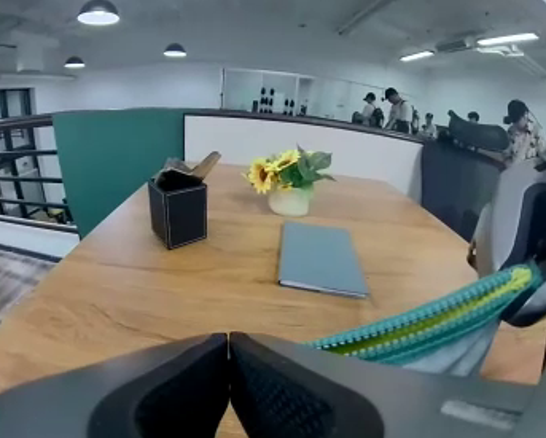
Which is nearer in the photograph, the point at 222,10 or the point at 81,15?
the point at 81,15

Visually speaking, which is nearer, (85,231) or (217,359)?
(217,359)

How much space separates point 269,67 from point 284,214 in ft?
17.242

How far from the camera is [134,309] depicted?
0.288 meters

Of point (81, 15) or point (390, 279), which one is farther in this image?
point (81, 15)

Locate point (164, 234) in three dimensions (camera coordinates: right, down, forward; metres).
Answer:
(-0.198, 0.030, 0.412)

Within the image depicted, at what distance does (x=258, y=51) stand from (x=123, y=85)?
3.290 metres

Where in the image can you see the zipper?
(422, 320)

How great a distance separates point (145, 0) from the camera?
2.978 m

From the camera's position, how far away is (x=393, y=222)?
69.0cm

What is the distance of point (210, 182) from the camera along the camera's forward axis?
0.787 meters

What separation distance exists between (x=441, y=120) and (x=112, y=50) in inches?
305.40

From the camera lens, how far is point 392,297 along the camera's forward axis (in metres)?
0.396

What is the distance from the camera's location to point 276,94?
17.137 feet

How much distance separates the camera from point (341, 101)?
5.242 meters

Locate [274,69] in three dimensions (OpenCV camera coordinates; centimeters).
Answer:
(12.1, -326.1, 476.4)

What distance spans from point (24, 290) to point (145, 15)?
5263 millimetres

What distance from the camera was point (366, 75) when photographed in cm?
492.5
